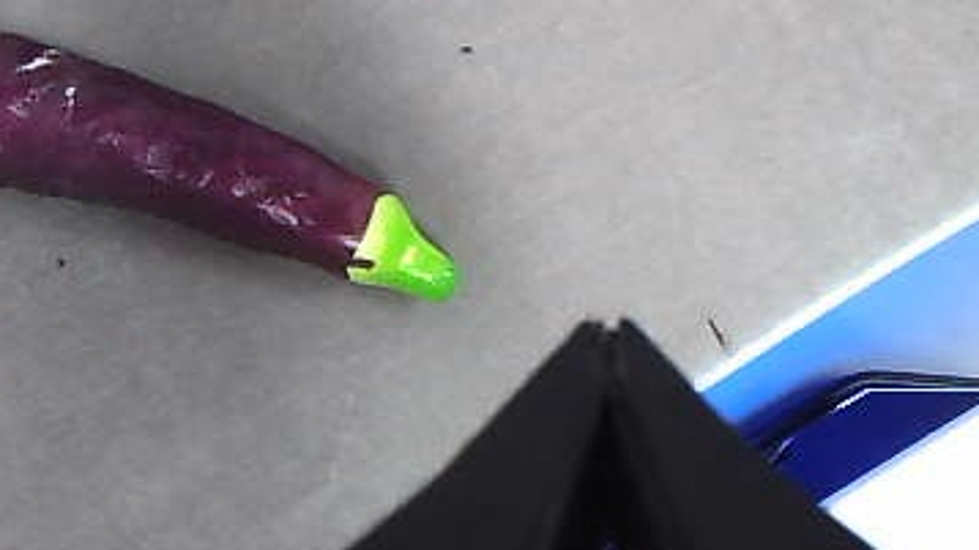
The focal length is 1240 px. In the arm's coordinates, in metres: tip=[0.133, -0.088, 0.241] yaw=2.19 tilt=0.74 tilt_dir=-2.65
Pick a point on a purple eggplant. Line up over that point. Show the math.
Purple eggplant: at (135, 154)
Spot straight below the gripper: (514, 533)
Offset right in the picture ≈ -0.101 m
Offset up in the picture ≈ 0.091 m
Picture right, in the arm's axes = (cos(yaw), sin(yaw)) = (cos(2.19), sin(2.19)) = (-0.580, 0.814)
Picture up, in the arm's axes = (-sin(yaw), cos(yaw)) = (-0.814, -0.580)
Move = offset right × picture right + offset up × picture up = -0.101 × (-0.580, 0.814) + 0.091 × (-0.814, -0.580) = (-0.015, -0.135) m
New position = tip + move = (0.133, -0.088) + (-0.015, -0.135) = (0.118, -0.223) m
Distance to move = √((-0.015)² + (-0.135)²) = 0.136 m
Lined up before moving (within 0.02 m)? 0.136 ≥ 0.02, so no
